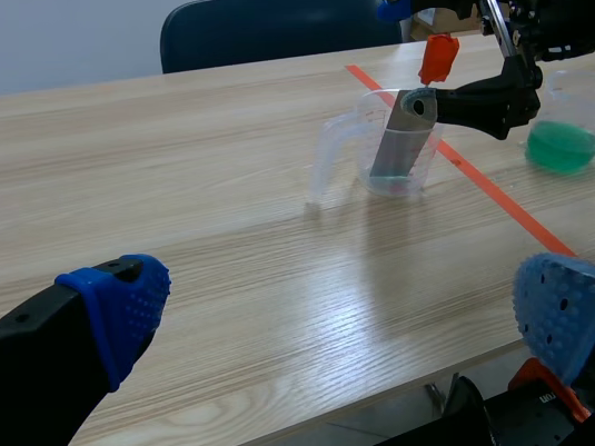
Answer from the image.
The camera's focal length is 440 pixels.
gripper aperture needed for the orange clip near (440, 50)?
about 21 mm
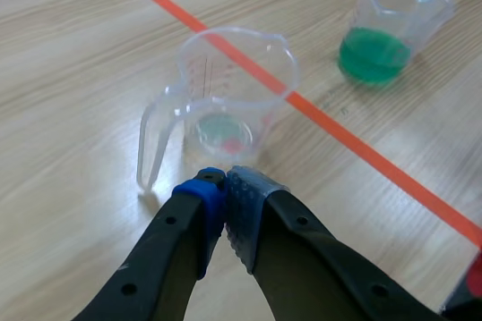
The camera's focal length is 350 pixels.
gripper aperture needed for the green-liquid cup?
about 71 mm
